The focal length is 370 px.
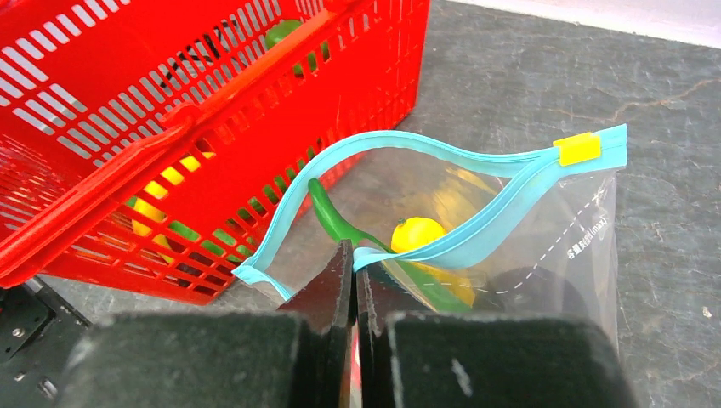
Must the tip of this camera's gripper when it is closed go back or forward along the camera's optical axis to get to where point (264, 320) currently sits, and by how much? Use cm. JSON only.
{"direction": "back", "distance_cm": 11.6}

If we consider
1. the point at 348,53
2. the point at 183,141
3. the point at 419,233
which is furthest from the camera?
the point at 348,53

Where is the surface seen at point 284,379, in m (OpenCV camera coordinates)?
(-0.006, 0.015, 0.032)

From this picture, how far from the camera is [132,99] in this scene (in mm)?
473

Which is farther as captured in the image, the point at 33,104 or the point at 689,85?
the point at 689,85

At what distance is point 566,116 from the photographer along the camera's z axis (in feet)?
1.54

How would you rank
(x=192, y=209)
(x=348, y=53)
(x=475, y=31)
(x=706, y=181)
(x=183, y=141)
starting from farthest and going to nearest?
(x=475, y=31) → (x=706, y=181) → (x=348, y=53) → (x=192, y=209) → (x=183, y=141)

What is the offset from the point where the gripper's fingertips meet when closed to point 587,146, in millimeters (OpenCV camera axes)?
(92, -40, -5)

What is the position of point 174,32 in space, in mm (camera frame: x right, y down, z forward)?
(-237, -223, 469)

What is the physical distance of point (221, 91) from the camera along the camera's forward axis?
244 mm

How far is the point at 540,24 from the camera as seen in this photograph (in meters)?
0.56

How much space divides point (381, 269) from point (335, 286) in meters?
0.02

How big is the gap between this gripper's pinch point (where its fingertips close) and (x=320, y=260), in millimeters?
285

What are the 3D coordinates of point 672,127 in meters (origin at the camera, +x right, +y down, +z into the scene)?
(0.379, -0.095, 0.439)

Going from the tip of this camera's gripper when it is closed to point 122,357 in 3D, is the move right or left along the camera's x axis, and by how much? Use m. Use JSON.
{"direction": "left", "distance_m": 0.019}

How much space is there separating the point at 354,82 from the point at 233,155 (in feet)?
0.46

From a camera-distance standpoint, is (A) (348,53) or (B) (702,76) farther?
(B) (702,76)

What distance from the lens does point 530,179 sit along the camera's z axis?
15.2 cm

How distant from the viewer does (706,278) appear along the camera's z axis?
35.5 centimetres

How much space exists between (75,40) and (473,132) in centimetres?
47.8

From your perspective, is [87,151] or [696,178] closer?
[696,178]

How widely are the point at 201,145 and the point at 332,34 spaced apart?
0.628ft

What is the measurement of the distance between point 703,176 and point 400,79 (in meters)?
0.35

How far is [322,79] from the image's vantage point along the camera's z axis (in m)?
0.31

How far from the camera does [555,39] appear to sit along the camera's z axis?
54.0 cm

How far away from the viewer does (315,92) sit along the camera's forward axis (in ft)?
1.03

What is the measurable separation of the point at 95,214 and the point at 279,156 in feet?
0.49
